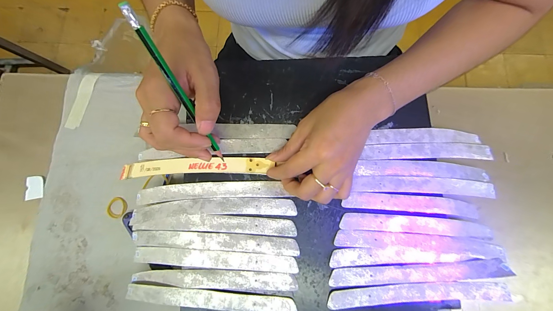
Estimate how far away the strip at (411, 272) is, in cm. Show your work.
Edges: (330, 278), (510, 268)
Physical size ≈ 19.6 cm
Size in pixels = √((510 - 330)² + (278 - 268)²) = 180 px
Focal length ≈ 240 px
Distance = focal length × physical size / size in pixels = 240 × 19.6 / 180 = 26.1 cm
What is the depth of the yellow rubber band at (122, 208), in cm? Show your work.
Edges: (117, 196), (117, 218)
Physical size ≈ 2.9 cm
Size in pixels = 218 - 196 = 22 px
Distance = focal length × physical size / size in pixels = 240 × 2.9 / 22 = 31.6 cm
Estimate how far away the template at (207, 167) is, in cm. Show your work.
Edges: (122, 170), (275, 164)
Physical size ≈ 18.1 cm
Size in pixels = √((275 - 122)² + (170 - 164)²) = 153 px
Distance = focal length × physical size / size in pixels = 240 × 18.1 / 153 = 28.4 cm
